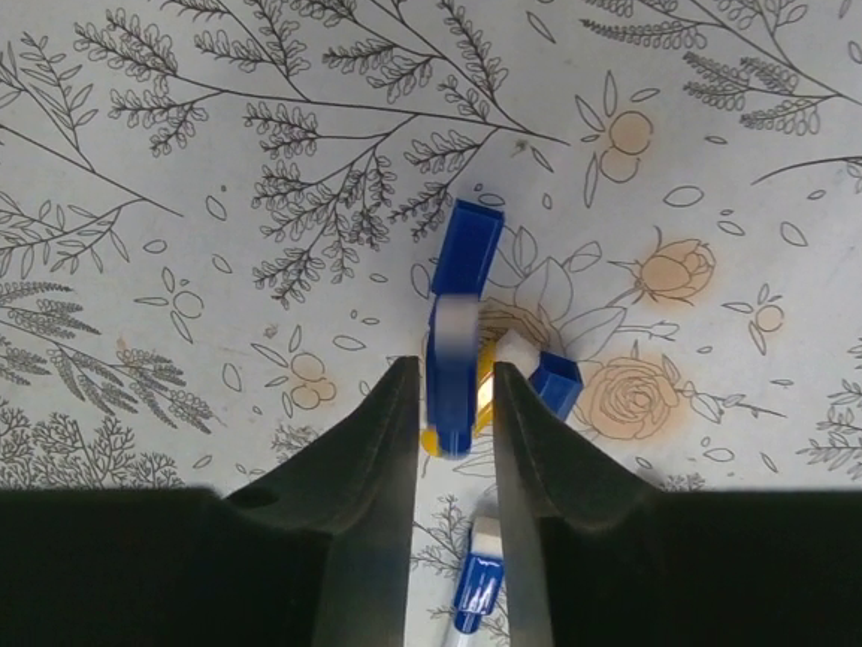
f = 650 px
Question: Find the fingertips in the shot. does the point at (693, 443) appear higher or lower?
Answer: lower

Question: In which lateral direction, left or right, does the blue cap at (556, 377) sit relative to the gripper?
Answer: right

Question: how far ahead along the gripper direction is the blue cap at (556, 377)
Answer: 1cm

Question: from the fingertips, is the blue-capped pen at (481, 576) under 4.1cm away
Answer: no

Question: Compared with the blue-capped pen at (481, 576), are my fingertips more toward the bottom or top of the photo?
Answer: top

